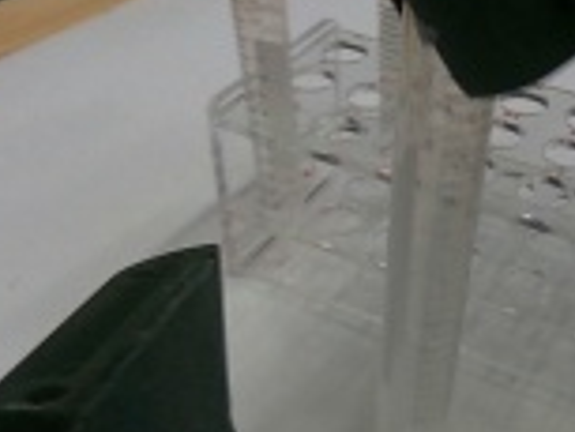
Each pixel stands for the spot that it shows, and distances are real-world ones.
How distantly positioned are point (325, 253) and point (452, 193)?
15.9cm

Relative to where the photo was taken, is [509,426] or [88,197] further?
[88,197]

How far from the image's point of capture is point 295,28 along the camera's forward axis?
19.31 inches

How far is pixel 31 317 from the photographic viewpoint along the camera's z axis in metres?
0.312

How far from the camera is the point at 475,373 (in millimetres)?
274

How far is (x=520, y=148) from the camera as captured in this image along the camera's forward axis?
261 mm

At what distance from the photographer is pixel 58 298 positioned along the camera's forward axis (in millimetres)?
318

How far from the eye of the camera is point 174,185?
1.220ft

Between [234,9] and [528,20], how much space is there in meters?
0.156

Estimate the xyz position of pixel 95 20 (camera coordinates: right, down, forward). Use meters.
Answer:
(-0.106, -0.111, 0.503)

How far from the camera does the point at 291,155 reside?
28.1cm

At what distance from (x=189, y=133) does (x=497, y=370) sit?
0.198 metres

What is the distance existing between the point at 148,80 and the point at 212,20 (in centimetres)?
7.6

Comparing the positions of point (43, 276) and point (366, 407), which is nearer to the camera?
point (366, 407)

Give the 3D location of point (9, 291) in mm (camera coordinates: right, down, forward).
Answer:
(-100, 28, 323)

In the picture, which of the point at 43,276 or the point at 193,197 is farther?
the point at 193,197

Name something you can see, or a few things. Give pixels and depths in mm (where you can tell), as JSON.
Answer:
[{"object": "red-capped tube", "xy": [261, 61], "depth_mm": 267}, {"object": "clear tube", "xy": [434, 253]}]

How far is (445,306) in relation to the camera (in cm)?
15.2
